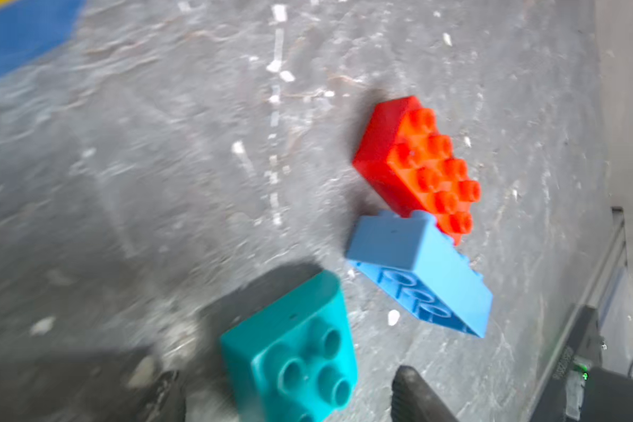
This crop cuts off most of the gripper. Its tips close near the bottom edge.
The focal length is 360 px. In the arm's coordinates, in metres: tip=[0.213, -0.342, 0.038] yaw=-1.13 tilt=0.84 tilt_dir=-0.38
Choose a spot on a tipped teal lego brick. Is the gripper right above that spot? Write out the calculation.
Tipped teal lego brick: pixel (289, 366)
Where the gripper would land: (288, 393)
Offset right in the picture ≈ 0.001 m
Offset up in the picture ≈ 0.006 m
Picture right, in the arm's axes = (cos(yaw), sin(yaw)) = (cos(-1.13), sin(-1.13)) = (0.427, -0.904)
Picture up, in the arm's axes = (-sin(yaw), cos(yaw)) = (0.904, 0.427)
Move = offset right * picture right + offset up * picture up = 0.001 * (0.427, -0.904) + 0.006 * (0.904, 0.427) = (0.006, 0.002) m
New position = tip + move = (0.213, -0.342) + (0.006, 0.002) = (0.219, -0.340) m
Distance to move = sqrt(0.006^2 + 0.002^2) = 0.006 m
Lined up (within 0.02 m)? 0.006 < 0.02, so yes
